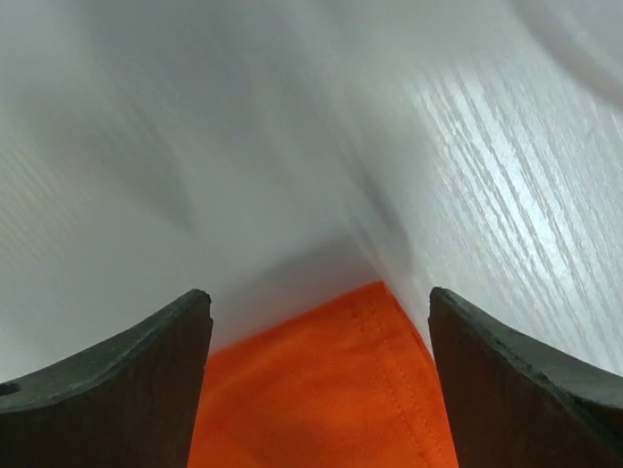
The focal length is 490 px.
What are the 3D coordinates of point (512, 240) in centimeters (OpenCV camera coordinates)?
(6.7, 0.2, 16.2)

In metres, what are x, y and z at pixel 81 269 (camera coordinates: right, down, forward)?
(-0.083, 0.013, 0.176)

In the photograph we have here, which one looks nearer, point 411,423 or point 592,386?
point 592,386

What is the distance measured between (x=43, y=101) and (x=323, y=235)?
0.101 m

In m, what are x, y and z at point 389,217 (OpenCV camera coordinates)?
(0.026, -0.005, 0.163)

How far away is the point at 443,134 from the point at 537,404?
0.322 ft

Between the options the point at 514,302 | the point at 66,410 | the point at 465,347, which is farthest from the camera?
the point at 514,302

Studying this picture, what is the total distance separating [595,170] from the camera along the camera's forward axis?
154mm

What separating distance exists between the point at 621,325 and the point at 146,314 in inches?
6.71

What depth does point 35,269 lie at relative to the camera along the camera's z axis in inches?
7.00

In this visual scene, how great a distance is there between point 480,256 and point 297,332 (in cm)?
6.9

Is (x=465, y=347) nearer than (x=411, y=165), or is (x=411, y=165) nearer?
(x=465, y=347)

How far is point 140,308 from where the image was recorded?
0.587 ft

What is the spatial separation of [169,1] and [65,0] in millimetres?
33

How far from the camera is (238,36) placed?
15.0cm

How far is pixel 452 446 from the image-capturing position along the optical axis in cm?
18.6

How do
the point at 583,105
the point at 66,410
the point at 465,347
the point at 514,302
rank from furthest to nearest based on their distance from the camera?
the point at 514,302, the point at 583,105, the point at 465,347, the point at 66,410

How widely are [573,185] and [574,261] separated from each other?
26mm

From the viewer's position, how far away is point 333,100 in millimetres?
154

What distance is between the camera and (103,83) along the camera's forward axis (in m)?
0.157

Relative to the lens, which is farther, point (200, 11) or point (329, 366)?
point (329, 366)

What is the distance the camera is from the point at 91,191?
16.8cm

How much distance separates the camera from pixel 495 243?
16.3 cm
